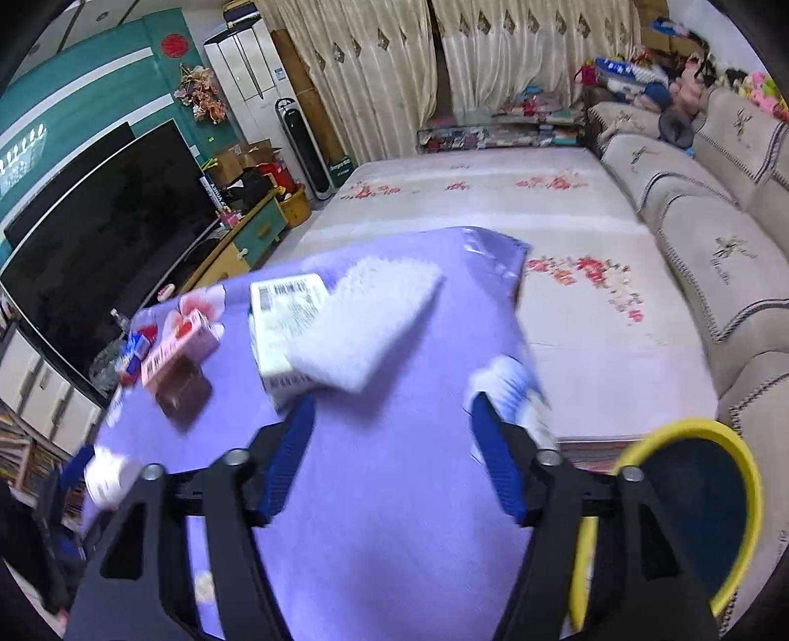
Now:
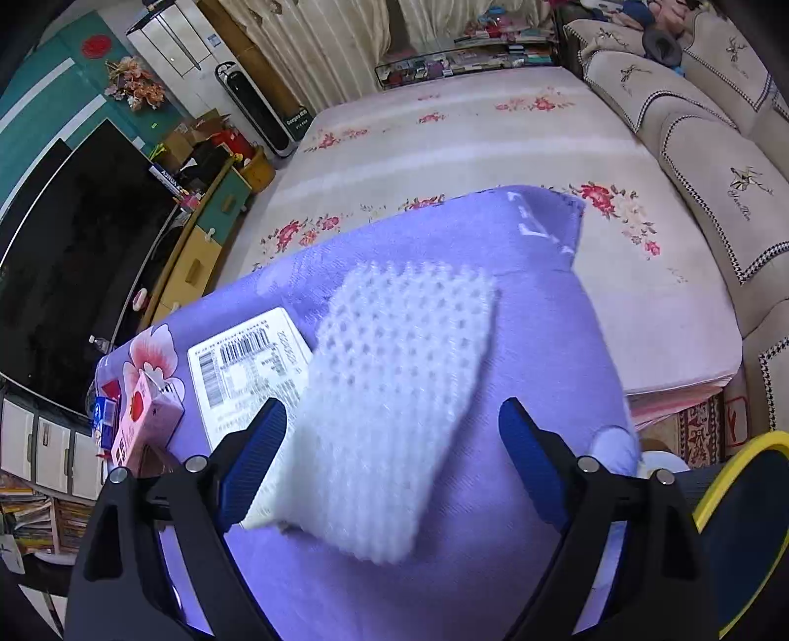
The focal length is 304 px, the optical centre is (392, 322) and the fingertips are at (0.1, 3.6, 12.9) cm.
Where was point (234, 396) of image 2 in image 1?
[279, 309]
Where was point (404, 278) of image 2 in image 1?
[391, 264]
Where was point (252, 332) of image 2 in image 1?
[296, 282]
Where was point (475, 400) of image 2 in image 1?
[418, 327]
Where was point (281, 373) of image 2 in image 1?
[310, 302]
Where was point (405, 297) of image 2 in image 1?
[388, 269]
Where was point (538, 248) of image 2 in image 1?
[475, 259]
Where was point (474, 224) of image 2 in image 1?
[439, 242]
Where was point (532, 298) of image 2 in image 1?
[463, 282]
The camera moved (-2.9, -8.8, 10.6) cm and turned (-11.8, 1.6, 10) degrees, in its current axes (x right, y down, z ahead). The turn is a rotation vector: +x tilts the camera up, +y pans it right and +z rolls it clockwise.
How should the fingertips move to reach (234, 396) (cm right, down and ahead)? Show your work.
Same point in image 1: (279, 309)
Lens distortion: too large to triangulate
Depth ≈ 14.3 cm
Right of the camera ≈ -8.4 cm
Down from the camera ≈ 3.9 cm
Offset = (right, down, depth) − fingertips = (-8.4, 3.9, 14.3) − (0.1, 3.6, 12.9) = (-8.5, 0.3, 1.4) cm
Is that point where the fingertips would close? no
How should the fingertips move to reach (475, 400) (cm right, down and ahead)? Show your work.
Same point in image 1: (418, 327)
Lens distortion: small
With the camera's turn undone = (418, 327) rotated by (11.8, -1.6, -10) degrees = (405, 260)
Disparity in y = 260 − 400 = -140 px
Pixels from centre = 260 − 322 = -62 px
Depth = (focal length × move down − pixels from centre × move ahead) ÷ disparity = (304 × (-8.8) − (-62) × 10.6) ÷ (-140) = (-2675.2 − (-657.2)) ÷ (-140) = -2018 ÷ (-140) = 14.4 cm
Right of the camera ≈ 4.2 cm
Down from the camera ≈ 3.8 cm
Offset = (right, down, depth) − fingertips = (4.2, 3.8, 14.4) − (0.1, 3.6, 12.9) = (4.1, 0.2, 1.5) cm
Is that point where the fingertips would close? maybe
